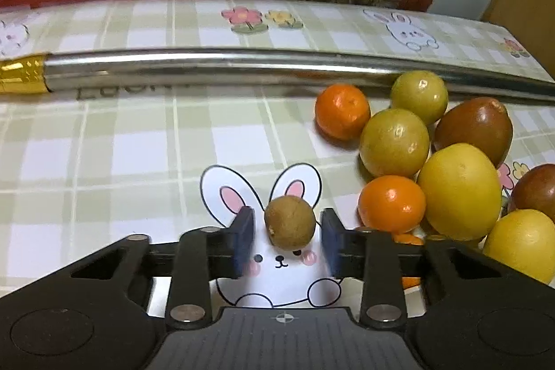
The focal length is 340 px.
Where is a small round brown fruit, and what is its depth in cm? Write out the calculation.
Pixel: (290, 220)
Opposite edges: (283, 196), (298, 249)
Apparent size = √((298 - 283)² + (249 - 196)²) = 55 px
Actual size ≈ 2.6 cm
Depth = focal length · actual size / apparent size = 340 · 2.6 / 55 = 16.1 cm
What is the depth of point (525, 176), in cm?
19.8
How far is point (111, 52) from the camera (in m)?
0.204
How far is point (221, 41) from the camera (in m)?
0.280
